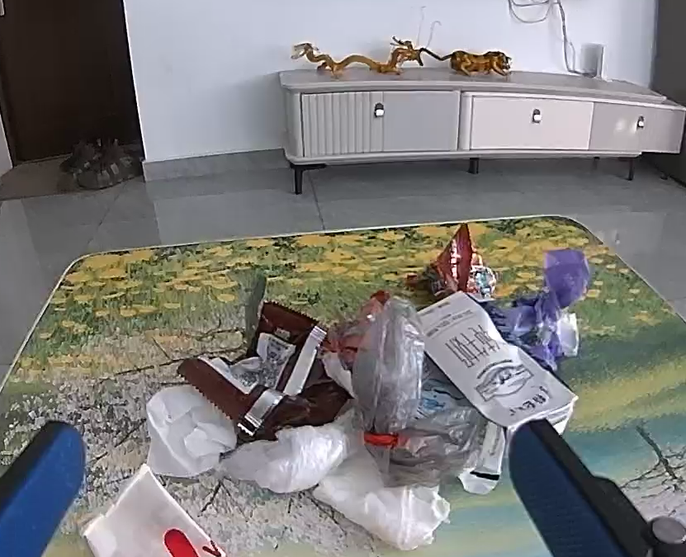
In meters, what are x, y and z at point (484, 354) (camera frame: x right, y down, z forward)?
(0.088, 0.047, 0.303)

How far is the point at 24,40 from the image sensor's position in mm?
2049

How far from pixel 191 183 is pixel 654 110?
79.15 inches

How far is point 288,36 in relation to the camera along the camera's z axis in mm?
1775

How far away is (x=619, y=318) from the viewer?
0.399 metres

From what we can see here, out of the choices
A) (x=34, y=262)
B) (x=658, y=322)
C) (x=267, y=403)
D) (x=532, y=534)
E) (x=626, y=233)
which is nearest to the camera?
(x=532, y=534)

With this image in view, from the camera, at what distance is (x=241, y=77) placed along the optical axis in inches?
72.26

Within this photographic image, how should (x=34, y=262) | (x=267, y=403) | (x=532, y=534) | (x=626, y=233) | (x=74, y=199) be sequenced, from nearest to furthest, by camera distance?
(x=532, y=534) → (x=267, y=403) → (x=34, y=262) → (x=626, y=233) → (x=74, y=199)

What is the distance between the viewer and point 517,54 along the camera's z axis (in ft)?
6.369

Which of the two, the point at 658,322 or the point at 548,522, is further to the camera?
the point at 658,322

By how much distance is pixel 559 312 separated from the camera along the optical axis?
0.344m

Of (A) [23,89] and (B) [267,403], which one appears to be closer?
(B) [267,403]

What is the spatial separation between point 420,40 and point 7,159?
2222 mm

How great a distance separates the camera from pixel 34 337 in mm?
387

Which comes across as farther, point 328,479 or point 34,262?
point 34,262

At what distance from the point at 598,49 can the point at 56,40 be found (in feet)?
8.650

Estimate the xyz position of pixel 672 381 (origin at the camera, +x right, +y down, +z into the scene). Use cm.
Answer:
(25.7, 7.9, 32.8)

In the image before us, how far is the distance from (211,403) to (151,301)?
188 millimetres

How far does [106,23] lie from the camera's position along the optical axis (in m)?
2.083

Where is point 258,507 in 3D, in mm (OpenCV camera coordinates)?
(-45, 128, 259)

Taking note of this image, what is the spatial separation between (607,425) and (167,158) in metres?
1.991

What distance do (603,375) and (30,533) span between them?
0.370 metres

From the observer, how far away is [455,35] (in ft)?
6.119
